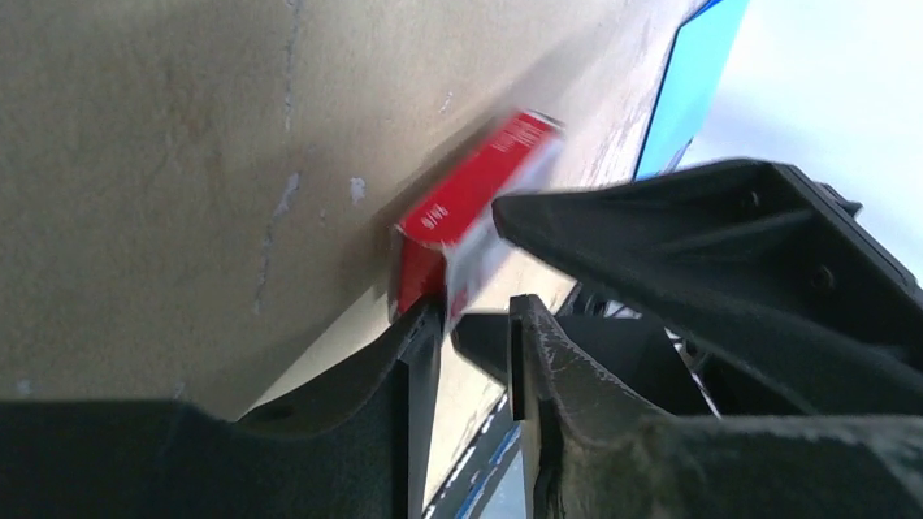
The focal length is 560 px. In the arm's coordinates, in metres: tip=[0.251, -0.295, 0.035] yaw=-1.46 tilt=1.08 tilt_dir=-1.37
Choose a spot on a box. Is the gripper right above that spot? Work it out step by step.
Box: pixel (451, 249)
Going straight down, the gripper lands at: (458, 296)
Offset right in the picture ≈ -0.001 m
Offset up in the picture ≈ 0.019 m
Picture right, in the arm's axes = (cos(yaw), sin(yaw)) = (cos(-1.46), sin(-1.46)) = (0.111, -0.994)
Picture up, in the arm's axes = (-sin(yaw), cos(yaw)) = (0.994, 0.111)
Move = offset right × picture right + offset up × picture up = -0.001 × (0.111, -0.994) + 0.019 × (0.994, 0.111) = (0.019, 0.003) m
Target = tip + move = (0.251, -0.295) + (0.019, 0.003) = (0.270, -0.292) m
Length of the move = √(0.019² + 0.003²) = 0.019 m
Lined up (within 0.02 m)? 0.019 < 0.02, so yes
